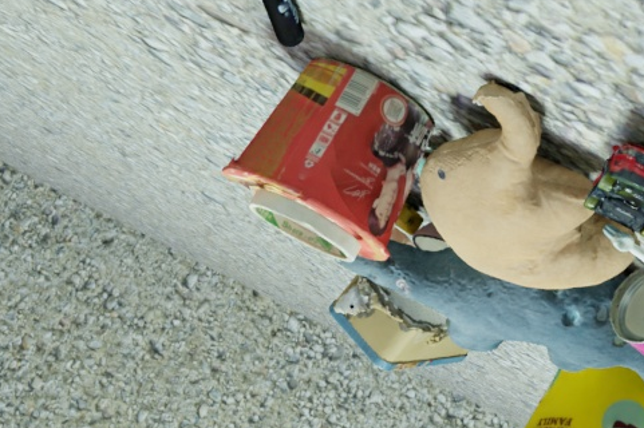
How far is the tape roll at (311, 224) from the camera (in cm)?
88.6
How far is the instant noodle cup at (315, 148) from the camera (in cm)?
91.9
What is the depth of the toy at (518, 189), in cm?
85.9
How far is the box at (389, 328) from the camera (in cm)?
115.7
